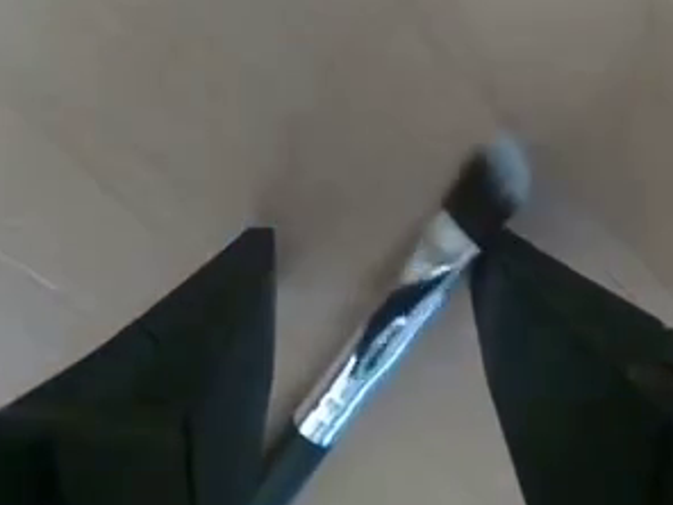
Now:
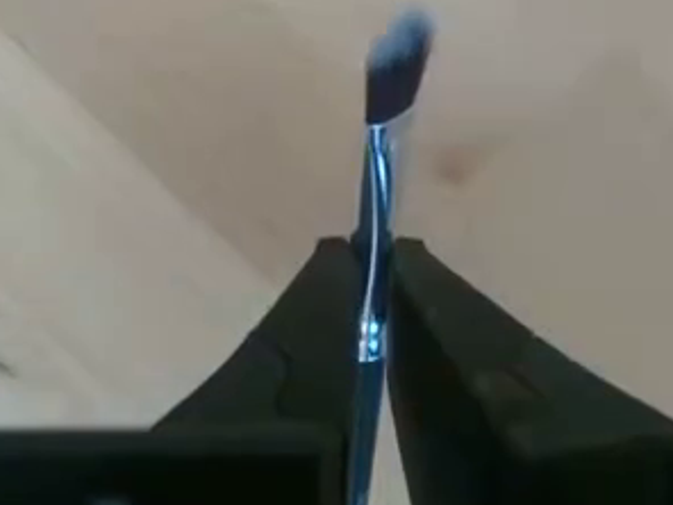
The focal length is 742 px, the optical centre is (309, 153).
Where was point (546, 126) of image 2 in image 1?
out of view
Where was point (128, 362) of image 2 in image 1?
out of view
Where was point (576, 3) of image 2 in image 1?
out of view
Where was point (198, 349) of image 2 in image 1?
out of view
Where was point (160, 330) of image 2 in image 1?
out of view
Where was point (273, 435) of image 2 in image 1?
on the gripper
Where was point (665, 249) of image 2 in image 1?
out of view
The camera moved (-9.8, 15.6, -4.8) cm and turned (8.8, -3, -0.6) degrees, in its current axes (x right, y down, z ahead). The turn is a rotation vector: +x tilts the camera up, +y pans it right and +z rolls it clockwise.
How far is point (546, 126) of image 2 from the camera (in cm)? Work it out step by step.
Same point in image 1: out of view, so can't triangulate
Estimated depth ~ 17.7 cm
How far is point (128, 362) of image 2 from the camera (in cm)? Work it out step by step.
Same point in image 1: out of view, so can't triangulate
Estimated depth ~ 19.2 cm
